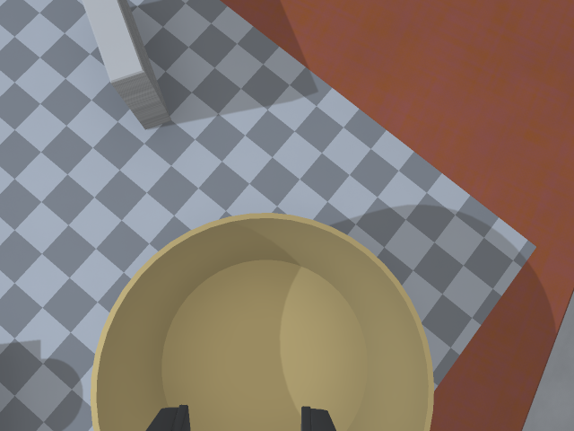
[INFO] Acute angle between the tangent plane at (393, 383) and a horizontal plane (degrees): 73
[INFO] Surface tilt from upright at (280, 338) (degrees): 90
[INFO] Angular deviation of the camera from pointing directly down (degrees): 10
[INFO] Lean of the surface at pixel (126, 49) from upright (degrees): 90
